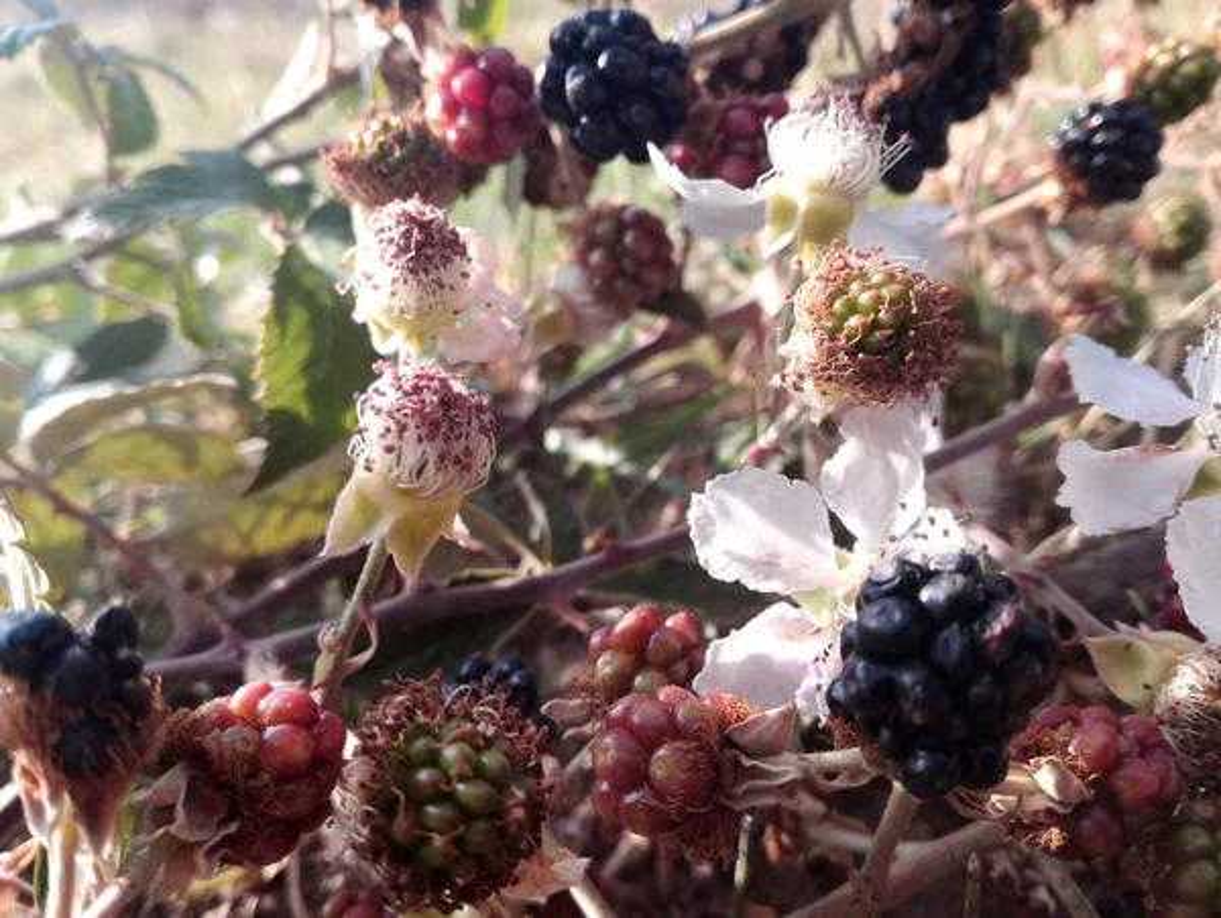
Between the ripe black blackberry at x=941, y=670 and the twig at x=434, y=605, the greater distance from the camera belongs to the twig.
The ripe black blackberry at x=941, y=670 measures 1.7 centimeters across.
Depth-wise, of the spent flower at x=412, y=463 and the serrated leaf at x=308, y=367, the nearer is the spent flower.
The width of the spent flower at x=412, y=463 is 1.1 centimeters.
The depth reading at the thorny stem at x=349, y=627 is 13.3 centimeters.
